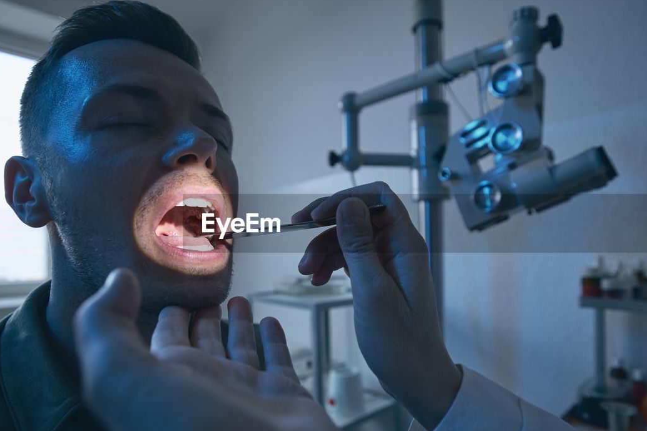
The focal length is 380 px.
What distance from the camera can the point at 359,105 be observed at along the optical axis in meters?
0.95

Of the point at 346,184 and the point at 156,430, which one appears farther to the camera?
the point at 346,184

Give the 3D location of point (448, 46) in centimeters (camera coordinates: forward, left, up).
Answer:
(133, -42, 57)

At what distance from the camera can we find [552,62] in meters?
1.12

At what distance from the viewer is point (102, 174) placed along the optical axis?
1.44ft

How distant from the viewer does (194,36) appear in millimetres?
659

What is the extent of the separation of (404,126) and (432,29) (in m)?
0.56

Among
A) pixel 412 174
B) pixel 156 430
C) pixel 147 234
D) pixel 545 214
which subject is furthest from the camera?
pixel 545 214

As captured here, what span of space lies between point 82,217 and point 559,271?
116cm

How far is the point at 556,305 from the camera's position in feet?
3.60

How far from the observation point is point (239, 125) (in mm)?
931

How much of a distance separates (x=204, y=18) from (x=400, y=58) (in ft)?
3.02

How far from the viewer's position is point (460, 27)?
1.29 metres

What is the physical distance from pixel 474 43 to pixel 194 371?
51.8 inches

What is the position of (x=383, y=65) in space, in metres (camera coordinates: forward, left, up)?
(1.47, -0.22, 0.56)

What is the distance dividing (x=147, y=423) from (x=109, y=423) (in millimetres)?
25

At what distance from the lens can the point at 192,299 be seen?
17.4 inches

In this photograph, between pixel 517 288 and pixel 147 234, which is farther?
pixel 517 288

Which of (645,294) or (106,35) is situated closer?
(106,35)

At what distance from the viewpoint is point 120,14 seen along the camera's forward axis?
49 cm

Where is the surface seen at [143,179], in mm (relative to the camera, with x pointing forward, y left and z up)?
(444, 214, 42)

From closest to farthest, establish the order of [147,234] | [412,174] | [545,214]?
[147,234]
[412,174]
[545,214]

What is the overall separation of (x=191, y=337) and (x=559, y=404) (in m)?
1.13
